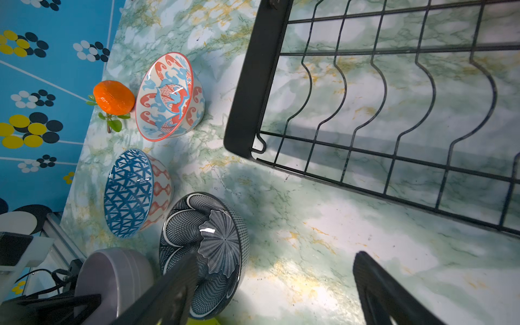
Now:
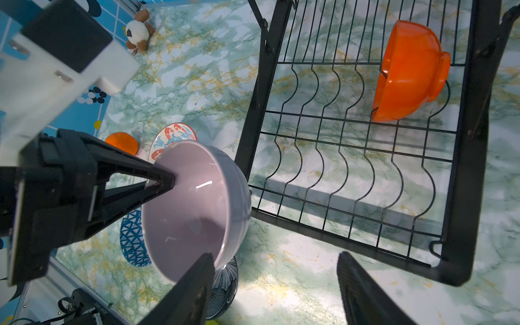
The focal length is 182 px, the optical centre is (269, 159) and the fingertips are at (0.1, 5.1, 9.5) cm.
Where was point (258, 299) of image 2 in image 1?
[274, 295]
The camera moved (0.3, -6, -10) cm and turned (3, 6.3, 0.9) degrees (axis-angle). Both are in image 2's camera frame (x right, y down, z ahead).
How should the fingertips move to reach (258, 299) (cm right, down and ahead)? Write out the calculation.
Same point in image 1: (274, 295)
Lens distortion: small, but non-square pixels can throw off triangulation
Depth by eye ≈ 29.4 cm
Right of the camera ≈ -1.9 cm
Down from the camera ≈ 21.3 cm
From the fingertips = (right, down, depth) − fingertips = (-1.9, 21.3, 29.4) − (0.1, 5.1, 9.5) = (-2.0, 16.2, 19.9) cm
Would closing now pinch that exact spot? no
